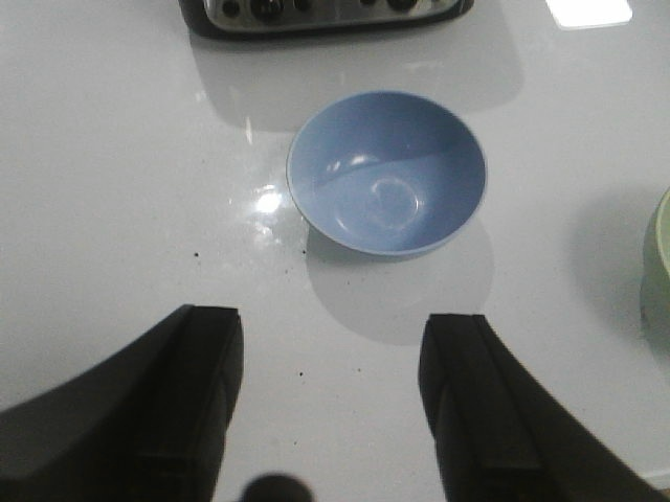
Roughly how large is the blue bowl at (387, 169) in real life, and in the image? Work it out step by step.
Real size ≈ 13.1 cm
Opposite edges: (290, 149), (482, 197)
Apparent size = sqrt((482 - 290)^2 + (197 - 149)^2) = 198 px
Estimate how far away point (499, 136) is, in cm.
42.5
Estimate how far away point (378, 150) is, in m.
0.398
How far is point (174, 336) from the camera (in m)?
0.101
